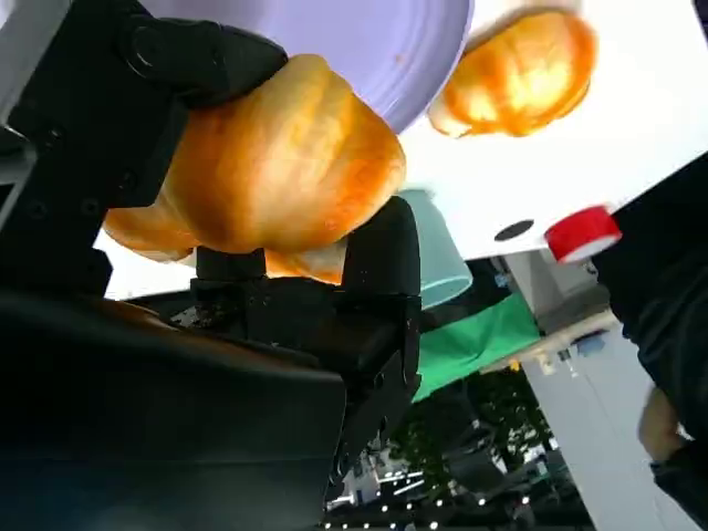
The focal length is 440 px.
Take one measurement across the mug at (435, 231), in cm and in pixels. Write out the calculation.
Actual span ≈ 10.3 cm
Opposite edges: (427, 192), (449, 299)
Span in pixels = √((449 − 427)² + (299 − 192)²) = 109 px
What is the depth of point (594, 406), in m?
2.160
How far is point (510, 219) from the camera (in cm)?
54.3
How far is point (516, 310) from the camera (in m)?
1.056
